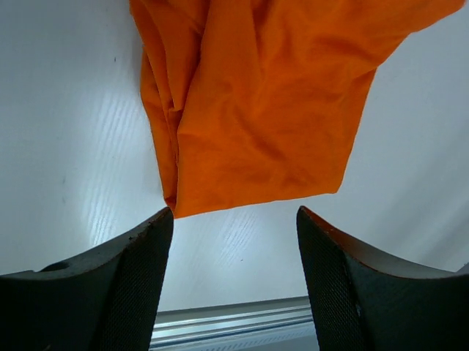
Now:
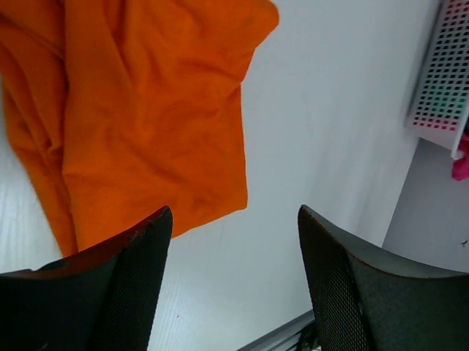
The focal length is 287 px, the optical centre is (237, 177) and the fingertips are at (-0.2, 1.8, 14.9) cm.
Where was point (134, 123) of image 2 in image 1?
[250, 98]
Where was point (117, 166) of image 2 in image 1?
[225, 134]
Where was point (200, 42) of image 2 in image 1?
[347, 21]
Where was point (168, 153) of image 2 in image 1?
[275, 128]
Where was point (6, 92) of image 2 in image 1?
[146, 57]
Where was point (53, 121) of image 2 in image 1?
[179, 87]
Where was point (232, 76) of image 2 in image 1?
[371, 58]
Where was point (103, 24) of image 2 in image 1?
[247, 6]
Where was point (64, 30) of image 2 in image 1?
[208, 9]
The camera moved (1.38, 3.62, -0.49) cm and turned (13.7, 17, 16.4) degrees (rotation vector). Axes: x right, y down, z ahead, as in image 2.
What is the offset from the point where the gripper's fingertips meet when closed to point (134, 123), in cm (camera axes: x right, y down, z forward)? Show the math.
In image 1: (250, 98)
Lens distortion: small
Without the rotation = (250, 98) rotated by (-13.7, -17, -16.4) degrees = (152, 178)
Disparity in y = 178 - 123 = 55 px
Pixels from centre = 178 - 177 = 1 px
Depth = (focal length * move down - pixels from centre * move ahead) / disparity = (287 * 3.62 - 1 * (-0.49)) / 55 = (1038.94 - (-0.49)) / 55 = 1039.43 / 55 = 18.9 cm
Right of the camera = (x - centre x) * depth / focal length = (134 - 237) * 18.9 / 287 = -6.8 cm
Down from the camera = (y - centre y) * depth / focal length = (123 - 177) * 18.9 / 287 = -3.6 cm
From the fingertips = (right, down, depth) - fingertips = (-6.8, -3.6, 18.9) - (-0.2, 1.8, 14.9) = (-6.6, -5.4, 4.0) cm
Between the fingers? no
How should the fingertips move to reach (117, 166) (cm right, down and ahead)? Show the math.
In image 1: (225, 134)
Lens distortion: small
Without the rotation = (225, 134) rotated by (-13.7, -17, -16.4) degrees = (135, 220)
Disparity in y = 220 - 166 = 54 px
Pixels from centre = 220 - 177 = 43 px
Depth = (focal length * move down - pixels from centre * move ahead) / disparity = (287 * 3.62 - 43 * (-0.49)) / 54 = (1038.94 - (-21.07)) / 54 = 1060.01 / 54 = 19.6 cm
Right of the camera = (x - centre x) * depth / focal length = (117 - 237) * 19.6 / 287 = -8.2 cm
Down from the camera = (y - centre y) * depth / focal length = (166 - 177) * 19.6 / 287 = -0.8 cm
From the fingertips = (right, down, depth) - fingertips = (-8.2, -0.8, 19.6) - (-0.2, 1.8, 14.9) = (-8.0, -2.6, 4.7) cm
Between the fingers? no
